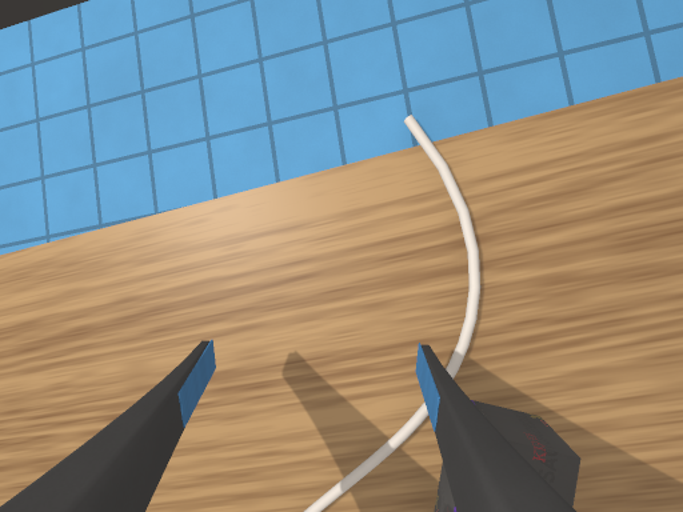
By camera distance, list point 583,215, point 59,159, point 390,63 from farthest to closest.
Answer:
point 59,159 > point 390,63 > point 583,215

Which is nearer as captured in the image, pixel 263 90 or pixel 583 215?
pixel 583 215

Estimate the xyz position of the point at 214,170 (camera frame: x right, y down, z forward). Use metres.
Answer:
(-0.081, -0.055, 0.229)

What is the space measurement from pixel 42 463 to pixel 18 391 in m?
0.050

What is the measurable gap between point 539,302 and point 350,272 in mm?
102

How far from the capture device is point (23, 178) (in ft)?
0.835

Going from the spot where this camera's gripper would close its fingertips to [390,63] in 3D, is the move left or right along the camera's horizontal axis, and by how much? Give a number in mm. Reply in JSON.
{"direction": "right", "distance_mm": 41}

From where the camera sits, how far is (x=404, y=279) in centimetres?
20.3

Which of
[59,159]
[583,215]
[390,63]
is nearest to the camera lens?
[583,215]

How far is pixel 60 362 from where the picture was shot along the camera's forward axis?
0.240m

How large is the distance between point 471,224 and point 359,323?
82 millimetres

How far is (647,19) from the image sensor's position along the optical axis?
0.190 metres

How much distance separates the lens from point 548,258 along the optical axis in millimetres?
191

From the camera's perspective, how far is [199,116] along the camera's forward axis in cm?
23.3

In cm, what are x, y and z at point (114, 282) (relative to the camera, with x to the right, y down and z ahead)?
(-14.9, 1.7, 23.6)

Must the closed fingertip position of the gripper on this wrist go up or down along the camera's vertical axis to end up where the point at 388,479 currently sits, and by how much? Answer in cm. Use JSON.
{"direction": "down", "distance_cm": 7.5}

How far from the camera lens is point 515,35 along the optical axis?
201mm

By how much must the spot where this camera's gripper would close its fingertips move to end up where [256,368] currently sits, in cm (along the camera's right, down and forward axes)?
(-3.8, 1.9, 4.1)

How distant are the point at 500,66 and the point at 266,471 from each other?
0.268 m

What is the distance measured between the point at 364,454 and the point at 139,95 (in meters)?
0.267

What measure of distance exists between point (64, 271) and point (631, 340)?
34.0 centimetres

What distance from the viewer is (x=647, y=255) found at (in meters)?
0.183

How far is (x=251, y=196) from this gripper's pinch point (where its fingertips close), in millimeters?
106

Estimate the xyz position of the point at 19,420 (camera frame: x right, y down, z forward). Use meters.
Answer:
(-0.217, 0.111, 0.243)

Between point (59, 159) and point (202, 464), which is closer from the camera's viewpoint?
point (202, 464)

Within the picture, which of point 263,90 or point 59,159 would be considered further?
point 59,159

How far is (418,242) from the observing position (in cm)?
20.3
